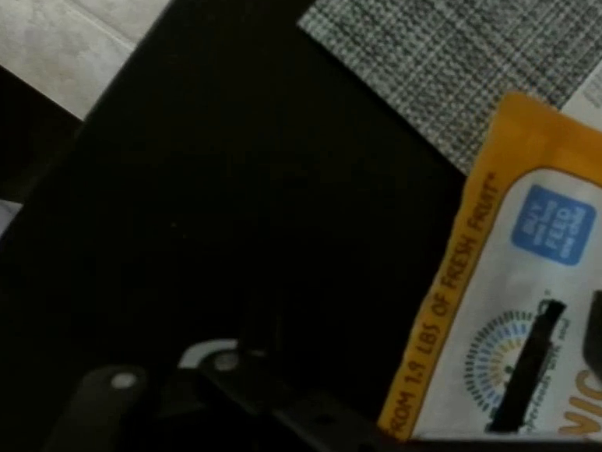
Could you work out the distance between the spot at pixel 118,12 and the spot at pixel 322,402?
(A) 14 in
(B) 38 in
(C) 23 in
B
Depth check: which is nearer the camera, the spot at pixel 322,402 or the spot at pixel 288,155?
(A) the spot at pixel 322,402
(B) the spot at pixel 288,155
A
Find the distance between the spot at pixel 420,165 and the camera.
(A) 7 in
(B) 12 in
A
